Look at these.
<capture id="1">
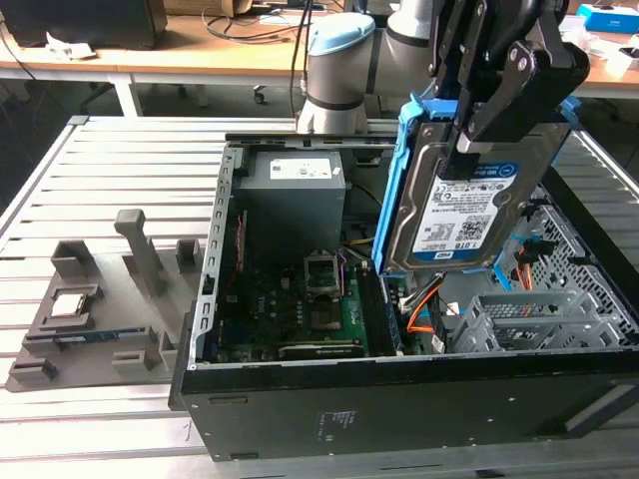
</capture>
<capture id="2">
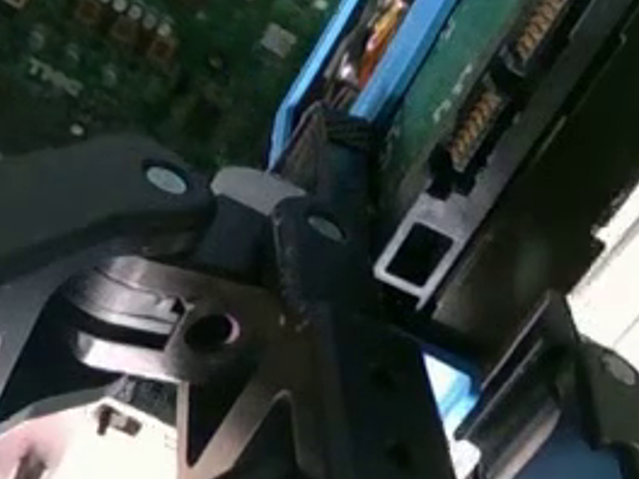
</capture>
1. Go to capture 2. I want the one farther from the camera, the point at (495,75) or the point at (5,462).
The point at (5,462)
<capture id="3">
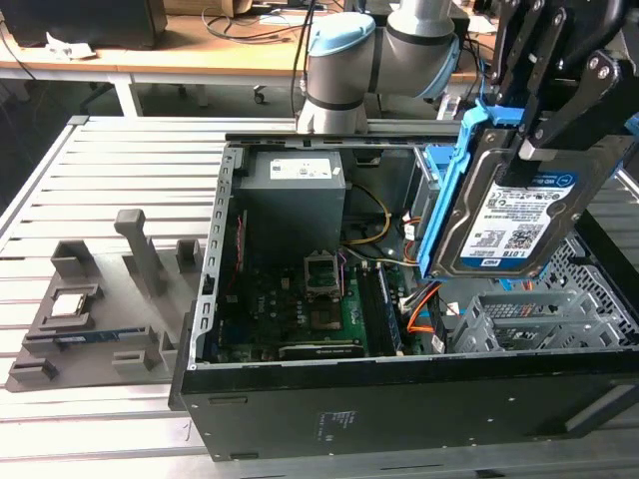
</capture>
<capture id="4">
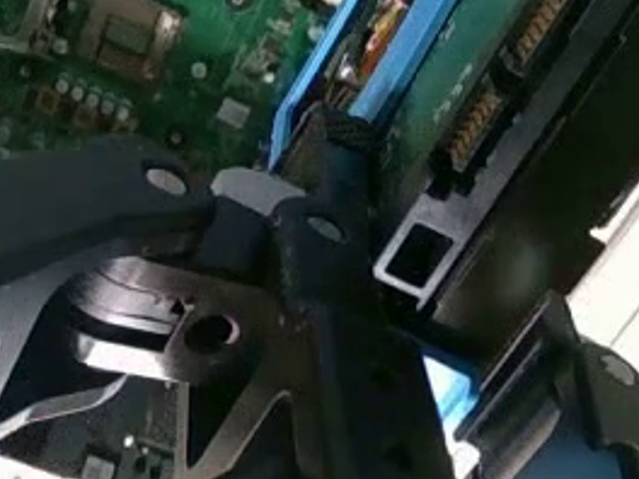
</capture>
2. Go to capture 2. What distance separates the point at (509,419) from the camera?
5 inches
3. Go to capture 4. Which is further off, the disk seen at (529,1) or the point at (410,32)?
The point at (410,32)
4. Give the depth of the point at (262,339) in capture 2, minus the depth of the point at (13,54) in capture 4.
-13 inches
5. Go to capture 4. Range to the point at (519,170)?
5 inches
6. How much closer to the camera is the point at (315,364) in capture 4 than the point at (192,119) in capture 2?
15 inches
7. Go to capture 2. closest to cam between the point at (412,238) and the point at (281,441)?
The point at (281,441)
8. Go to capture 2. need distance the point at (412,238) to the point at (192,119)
13 inches
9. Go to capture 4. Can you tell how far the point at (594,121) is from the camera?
5 inches
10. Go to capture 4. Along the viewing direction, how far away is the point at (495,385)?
5 inches
